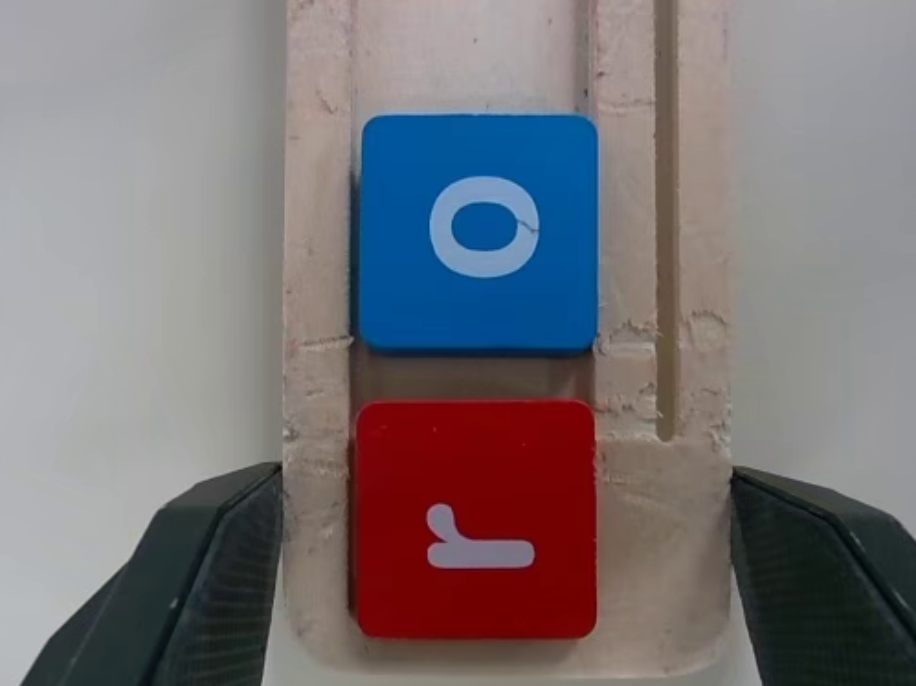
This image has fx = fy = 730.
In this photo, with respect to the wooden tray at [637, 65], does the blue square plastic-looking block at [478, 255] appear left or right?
Left.

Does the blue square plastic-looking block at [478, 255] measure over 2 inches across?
No.

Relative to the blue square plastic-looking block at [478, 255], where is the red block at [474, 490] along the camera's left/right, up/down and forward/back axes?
0.0 inches left, 1.2 inches down and 0.1 inches back.

